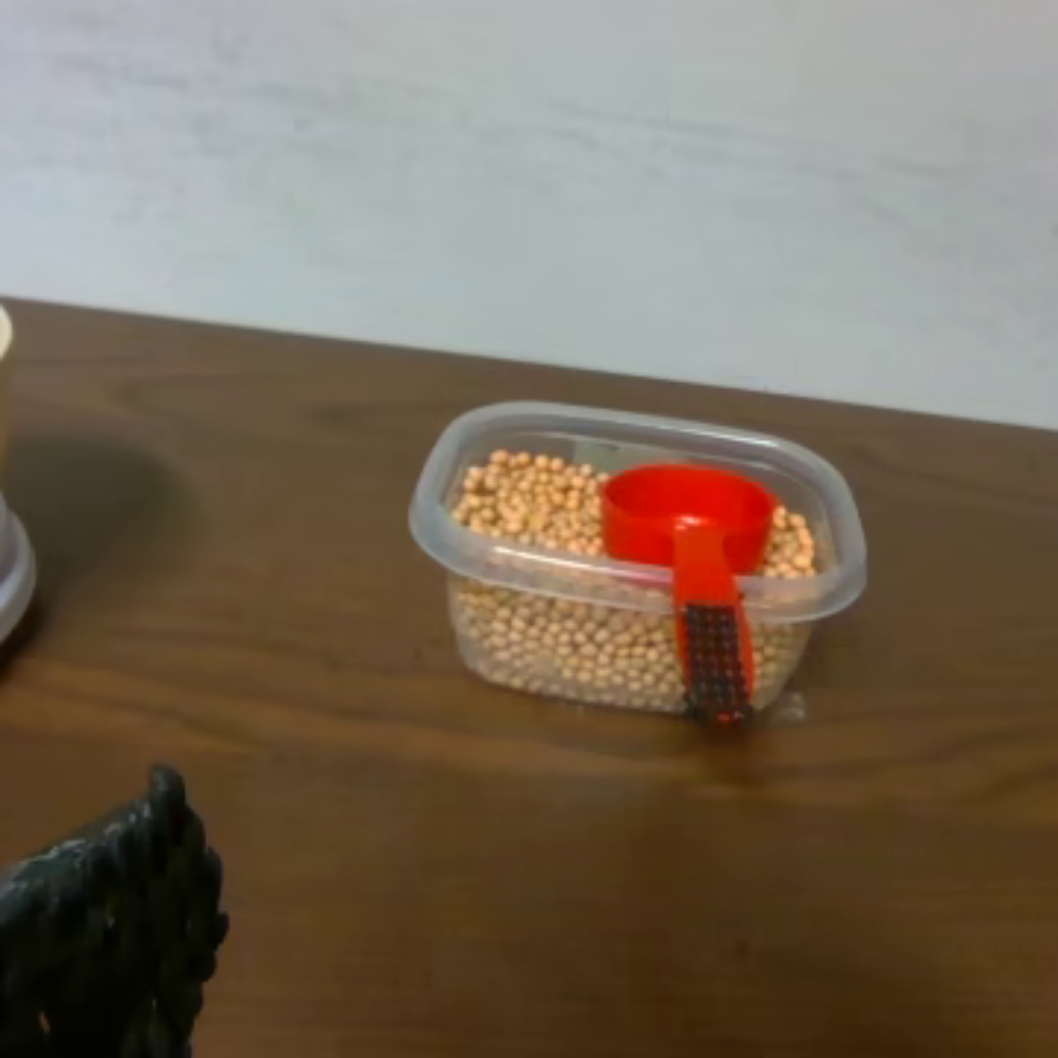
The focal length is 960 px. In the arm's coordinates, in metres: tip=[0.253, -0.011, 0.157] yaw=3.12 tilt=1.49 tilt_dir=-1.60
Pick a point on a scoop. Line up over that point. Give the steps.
Scoop: pixel (712, 533)
Spot straight below the gripper: below the picture
Gap right in the picture ≈ 0.027 m
Gap up in the picture ≈ 0.221 m
Picture right, in the arm's axes = (cos(yaw), sin(yaw)) = (cos(3.12), sin(3.12)) = (-1.000, 0.022)
Picture up, in the arm's axes = (-sin(yaw), cos(yaw)) = (-0.022, -1.000)
Move = gap right * picture right + gap up * picture up = 0.027 * (-1.000, 0.022) + 0.221 * (-0.022, -1.000) = (-0.032, -0.220) m
Goal = tip + move = (0.253, -0.011) + (-0.032, -0.220) = (0.221, -0.231) m
Distance to move = sqrt((-0.032)^2 + (-0.220)^2) = 0.222 m
Lined up before moving (within 0.02 m)? 0.222 >= 0.02, so no
